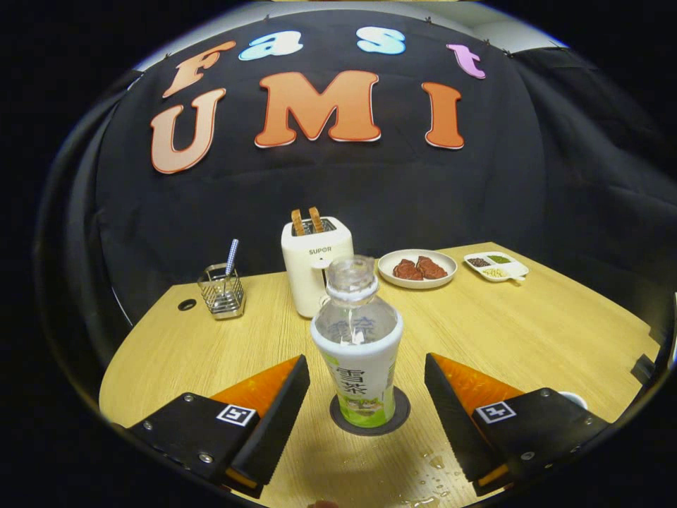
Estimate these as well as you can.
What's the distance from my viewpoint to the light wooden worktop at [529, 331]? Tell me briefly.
About 28.4 centimetres from the camera.

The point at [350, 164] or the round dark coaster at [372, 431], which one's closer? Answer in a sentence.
The round dark coaster at [372, 431] is nearer.

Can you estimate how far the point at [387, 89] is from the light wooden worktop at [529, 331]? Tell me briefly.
About 84.5 centimetres apart.

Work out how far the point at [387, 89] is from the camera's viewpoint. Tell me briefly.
About 55.5 centimetres.

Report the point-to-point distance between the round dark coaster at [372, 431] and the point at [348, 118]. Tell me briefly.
79.1 centimetres or so.

